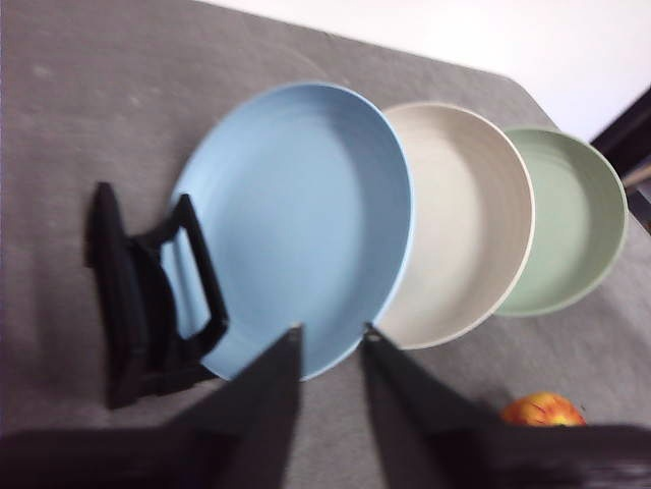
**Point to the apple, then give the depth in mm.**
[541, 410], 374 mm

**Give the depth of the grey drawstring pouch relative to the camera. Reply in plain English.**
I don't see any grey drawstring pouch in this image.

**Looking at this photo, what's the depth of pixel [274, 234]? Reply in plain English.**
Looking through the camera, pixel [274, 234] is about 325 mm away.

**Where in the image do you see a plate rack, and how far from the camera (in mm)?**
[132, 306], 251 mm

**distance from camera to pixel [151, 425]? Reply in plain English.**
Looking through the camera, pixel [151, 425] is about 292 mm away.

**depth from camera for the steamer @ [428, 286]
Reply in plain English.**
No steamer in view, so I can't say.

